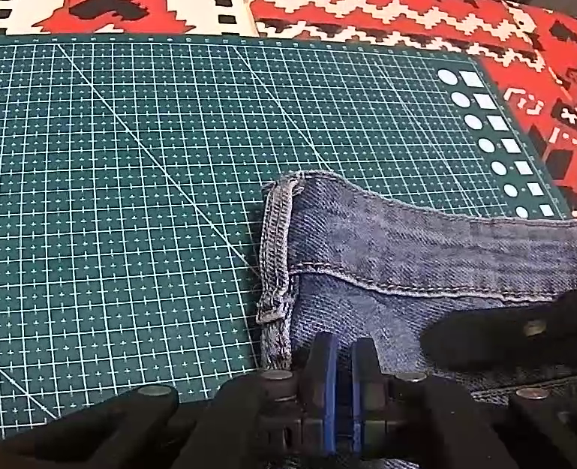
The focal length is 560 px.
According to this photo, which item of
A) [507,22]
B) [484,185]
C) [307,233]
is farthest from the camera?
[507,22]

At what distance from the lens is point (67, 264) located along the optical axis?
0.635ft

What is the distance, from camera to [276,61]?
285 millimetres

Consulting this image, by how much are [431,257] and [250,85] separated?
0.418 ft

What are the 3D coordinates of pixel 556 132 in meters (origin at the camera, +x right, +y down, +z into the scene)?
(0.171, -0.066, 0.326)

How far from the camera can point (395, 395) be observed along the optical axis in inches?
4.30

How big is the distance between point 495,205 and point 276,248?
135 mm

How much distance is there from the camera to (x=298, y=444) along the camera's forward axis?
102 mm

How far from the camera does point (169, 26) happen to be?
284 mm

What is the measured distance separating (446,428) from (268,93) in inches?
8.53

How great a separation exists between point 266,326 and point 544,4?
138.4 cm

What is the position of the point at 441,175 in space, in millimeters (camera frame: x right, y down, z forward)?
(76, -29, 270)

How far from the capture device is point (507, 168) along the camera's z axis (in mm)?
287

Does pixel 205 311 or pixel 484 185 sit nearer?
pixel 205 311

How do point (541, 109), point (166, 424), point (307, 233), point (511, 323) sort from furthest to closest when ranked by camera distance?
point (541, 109) > point (307, 233) > point (511, 323) > point (166, 424)

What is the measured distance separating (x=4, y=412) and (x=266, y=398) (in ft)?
0.35

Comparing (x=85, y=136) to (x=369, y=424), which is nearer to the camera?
(x=369, y=424)

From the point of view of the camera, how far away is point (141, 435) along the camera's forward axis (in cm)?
8.1

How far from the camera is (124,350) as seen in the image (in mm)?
183

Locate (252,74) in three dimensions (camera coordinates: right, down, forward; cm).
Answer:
(-1.9, -8.1, 27.5)

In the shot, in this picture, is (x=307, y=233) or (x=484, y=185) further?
(x=484, y=185)

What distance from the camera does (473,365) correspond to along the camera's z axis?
17.9 centimetres

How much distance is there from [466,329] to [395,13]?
250 mm
